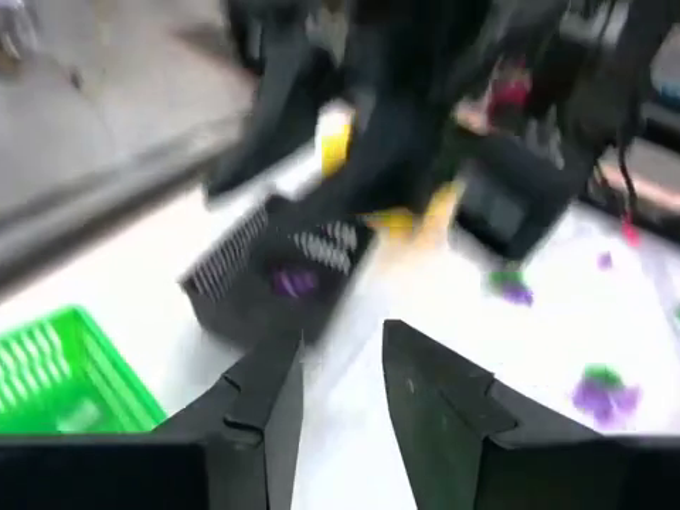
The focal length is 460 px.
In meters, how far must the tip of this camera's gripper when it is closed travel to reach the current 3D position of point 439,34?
0.123

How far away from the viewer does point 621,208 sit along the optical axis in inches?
25.44

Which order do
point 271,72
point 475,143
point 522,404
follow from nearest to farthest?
1. point 522,404
2. point 475,143
3. point 271,72

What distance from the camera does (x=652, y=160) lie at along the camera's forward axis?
35.22 inches

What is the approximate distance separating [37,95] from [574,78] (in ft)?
7.867

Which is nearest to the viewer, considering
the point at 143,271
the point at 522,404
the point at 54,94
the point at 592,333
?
the point at 522,404

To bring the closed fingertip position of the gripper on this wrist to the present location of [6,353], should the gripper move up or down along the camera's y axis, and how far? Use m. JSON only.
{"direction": "down", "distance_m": 0.039}

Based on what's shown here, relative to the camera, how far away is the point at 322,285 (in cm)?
42.5

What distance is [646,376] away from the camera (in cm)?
43.8

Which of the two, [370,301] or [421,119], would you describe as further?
[370,301]

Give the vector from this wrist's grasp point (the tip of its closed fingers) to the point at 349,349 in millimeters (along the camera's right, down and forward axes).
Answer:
(6, 58, 270)

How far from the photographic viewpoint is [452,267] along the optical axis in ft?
1.618

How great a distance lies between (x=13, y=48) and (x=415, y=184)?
3.134m

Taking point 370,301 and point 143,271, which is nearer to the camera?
point 143,271

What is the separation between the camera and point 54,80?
2328 mm

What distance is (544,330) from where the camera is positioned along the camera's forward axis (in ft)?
1.483

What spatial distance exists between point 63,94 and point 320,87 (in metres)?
2.596

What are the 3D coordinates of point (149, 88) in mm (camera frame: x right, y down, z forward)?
(-1066, -930, 2484)

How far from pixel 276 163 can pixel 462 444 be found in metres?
0.174

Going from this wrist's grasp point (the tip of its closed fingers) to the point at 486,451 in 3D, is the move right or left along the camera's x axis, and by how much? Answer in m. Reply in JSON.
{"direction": "right", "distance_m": 0.018}

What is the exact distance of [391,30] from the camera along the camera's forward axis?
0.605 ft

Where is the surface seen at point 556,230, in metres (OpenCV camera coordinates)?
(0.269, -0.031, 0.596)

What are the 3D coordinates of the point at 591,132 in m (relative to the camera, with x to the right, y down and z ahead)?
(0.312, -0.153, 0.597)

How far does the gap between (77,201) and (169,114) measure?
0.835 metres

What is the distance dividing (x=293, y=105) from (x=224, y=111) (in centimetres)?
244.7

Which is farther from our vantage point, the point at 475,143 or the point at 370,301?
the point at 370,301

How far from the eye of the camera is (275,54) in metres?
0.200
